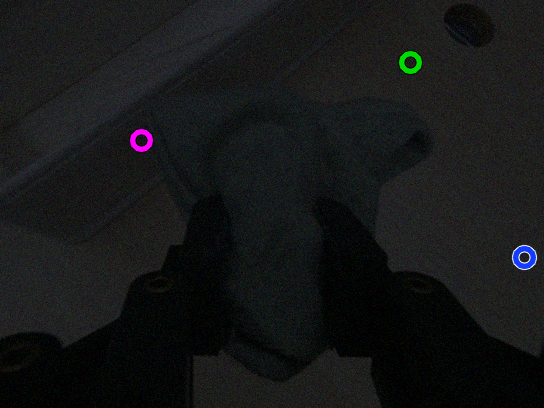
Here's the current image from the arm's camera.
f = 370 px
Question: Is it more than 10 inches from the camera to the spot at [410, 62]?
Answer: Yes

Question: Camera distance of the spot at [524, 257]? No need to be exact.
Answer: 12 inches

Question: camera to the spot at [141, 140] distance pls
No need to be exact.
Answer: 8 inches

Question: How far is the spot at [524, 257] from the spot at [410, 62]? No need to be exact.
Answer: 7 inches

